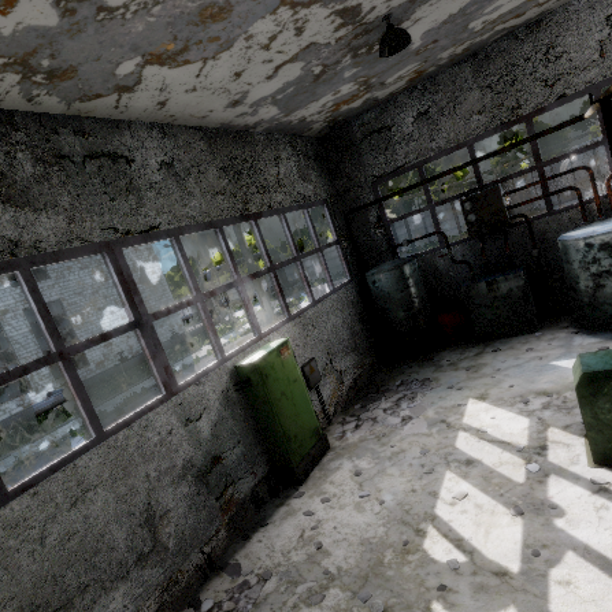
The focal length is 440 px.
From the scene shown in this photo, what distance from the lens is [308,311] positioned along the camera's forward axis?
10631mm

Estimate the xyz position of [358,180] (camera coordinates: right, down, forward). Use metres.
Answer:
(1.43, -3.65, 13.65)

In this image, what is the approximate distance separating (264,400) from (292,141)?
292 inches

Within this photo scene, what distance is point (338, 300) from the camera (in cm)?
1220

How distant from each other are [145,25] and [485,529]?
23.5 ft

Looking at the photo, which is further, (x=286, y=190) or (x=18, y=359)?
(x=18, y=359)

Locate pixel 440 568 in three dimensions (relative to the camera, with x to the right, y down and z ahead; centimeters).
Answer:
(154, 308, 506)

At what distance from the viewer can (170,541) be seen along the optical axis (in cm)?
568

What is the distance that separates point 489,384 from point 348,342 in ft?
12.2

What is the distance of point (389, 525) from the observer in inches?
239

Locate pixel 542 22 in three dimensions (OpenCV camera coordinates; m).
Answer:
(5.15, -6.22, 11.10)

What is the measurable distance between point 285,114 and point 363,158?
3821 mm

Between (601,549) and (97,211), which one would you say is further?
(97,211)

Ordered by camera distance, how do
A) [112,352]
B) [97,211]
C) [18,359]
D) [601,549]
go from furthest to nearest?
[112,352], [18,359], [97,211], [601,549]

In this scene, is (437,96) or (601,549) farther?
(437,96)

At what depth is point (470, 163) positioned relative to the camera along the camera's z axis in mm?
11752

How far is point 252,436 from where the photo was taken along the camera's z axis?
7.74 metres

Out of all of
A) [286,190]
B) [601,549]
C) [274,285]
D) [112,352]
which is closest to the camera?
[601,549]

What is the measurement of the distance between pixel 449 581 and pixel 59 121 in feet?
25.0

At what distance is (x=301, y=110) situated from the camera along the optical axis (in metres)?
10.4

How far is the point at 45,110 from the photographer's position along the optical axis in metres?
5.74

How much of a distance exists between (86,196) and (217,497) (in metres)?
4.93

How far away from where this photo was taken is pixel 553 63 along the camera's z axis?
11.2 m
